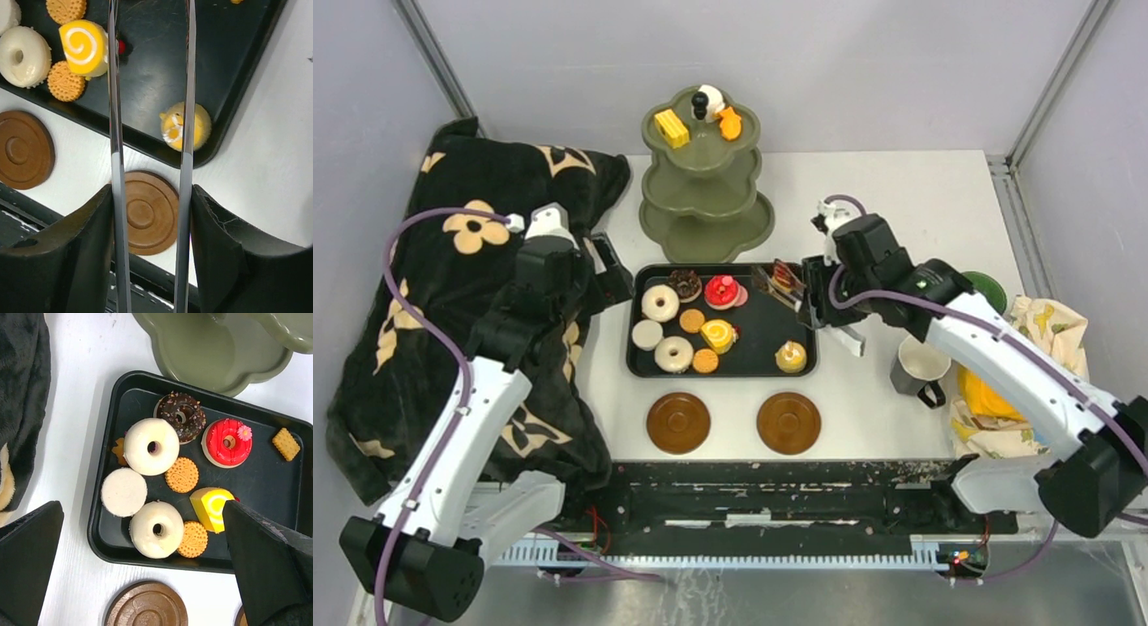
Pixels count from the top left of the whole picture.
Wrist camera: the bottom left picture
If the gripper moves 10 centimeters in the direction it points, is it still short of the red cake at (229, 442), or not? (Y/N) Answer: Y.
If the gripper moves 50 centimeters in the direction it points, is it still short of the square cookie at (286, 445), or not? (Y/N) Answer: N.
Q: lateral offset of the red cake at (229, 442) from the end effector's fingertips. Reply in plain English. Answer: Taken left-right from the claw, the red cake at (229, 442) is located 0.123 meters to the right.
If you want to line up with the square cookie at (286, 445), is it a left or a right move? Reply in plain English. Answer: Relative to the end effector, the square cookie at (286, 445) falls on the right.
